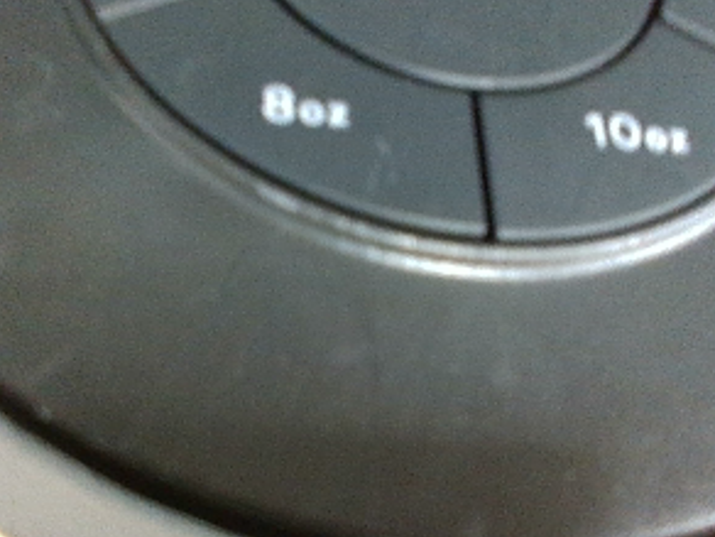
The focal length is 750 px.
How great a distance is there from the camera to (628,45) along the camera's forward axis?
2.52 inches

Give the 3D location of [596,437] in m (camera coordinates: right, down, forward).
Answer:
(0.016, 0.011, 0.049)

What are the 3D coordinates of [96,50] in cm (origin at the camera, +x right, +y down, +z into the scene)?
(-1.9, -1.6, 5.6)

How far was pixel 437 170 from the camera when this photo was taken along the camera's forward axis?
5.6 centimetres

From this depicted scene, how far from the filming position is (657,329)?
0.054m

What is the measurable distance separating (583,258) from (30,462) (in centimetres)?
3.9

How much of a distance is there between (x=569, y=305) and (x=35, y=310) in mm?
36

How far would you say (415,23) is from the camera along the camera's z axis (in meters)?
0.061

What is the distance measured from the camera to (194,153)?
0.054 metres

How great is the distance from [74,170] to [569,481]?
3.9 centimetres

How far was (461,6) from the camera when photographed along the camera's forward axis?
6.3cm

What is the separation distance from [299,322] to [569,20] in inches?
1.41

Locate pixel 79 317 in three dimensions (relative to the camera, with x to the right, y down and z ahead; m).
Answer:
(-0.017, 0.003, 0.048)

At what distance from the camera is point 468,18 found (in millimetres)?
63

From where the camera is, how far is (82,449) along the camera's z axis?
1.74 inches

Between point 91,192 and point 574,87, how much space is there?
0.125 feet

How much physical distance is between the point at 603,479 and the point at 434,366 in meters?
0.013

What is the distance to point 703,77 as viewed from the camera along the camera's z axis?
0.064 metres
